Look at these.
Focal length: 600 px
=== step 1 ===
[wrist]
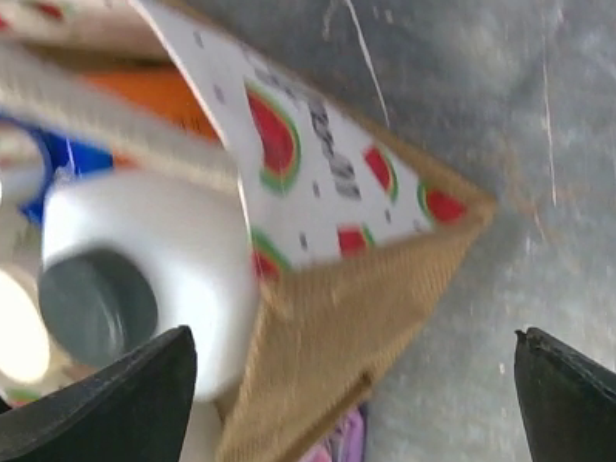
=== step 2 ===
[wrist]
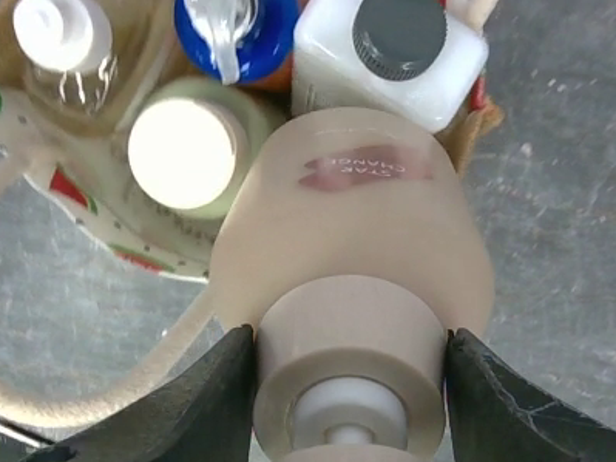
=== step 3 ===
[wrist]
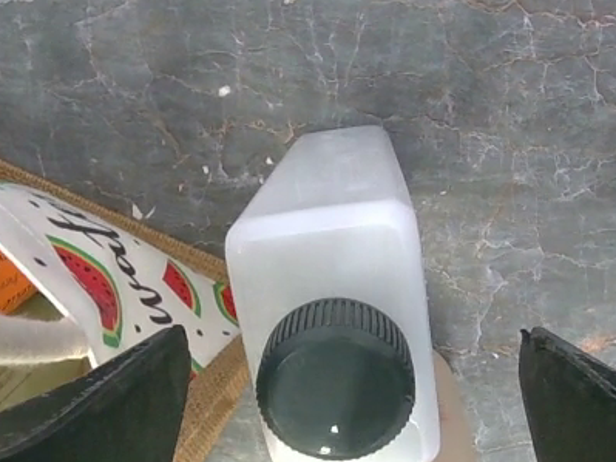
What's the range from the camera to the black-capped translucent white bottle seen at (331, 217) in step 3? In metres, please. about 0.138 meters
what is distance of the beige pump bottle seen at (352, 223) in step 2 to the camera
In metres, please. about 0.158 meters
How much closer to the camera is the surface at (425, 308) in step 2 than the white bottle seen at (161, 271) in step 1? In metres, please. 0.043 meters
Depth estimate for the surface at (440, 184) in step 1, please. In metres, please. about 0.286 meters
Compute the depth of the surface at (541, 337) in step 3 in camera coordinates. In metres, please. about 0.130 meters
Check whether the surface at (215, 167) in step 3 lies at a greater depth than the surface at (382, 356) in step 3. yes
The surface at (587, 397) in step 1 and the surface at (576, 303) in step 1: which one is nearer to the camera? the surface at (587, 397) in step 1
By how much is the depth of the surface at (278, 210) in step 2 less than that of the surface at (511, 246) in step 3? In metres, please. 0.131 meters
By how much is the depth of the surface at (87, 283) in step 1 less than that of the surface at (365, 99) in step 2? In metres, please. 0.083 meters
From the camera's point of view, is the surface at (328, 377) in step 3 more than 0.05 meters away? yes
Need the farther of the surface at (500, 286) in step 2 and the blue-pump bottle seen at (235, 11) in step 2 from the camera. the surface at (500, 286) in step 2
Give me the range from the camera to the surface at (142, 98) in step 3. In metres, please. about 0.295 meters
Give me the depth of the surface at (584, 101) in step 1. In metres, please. about 0.254 meters
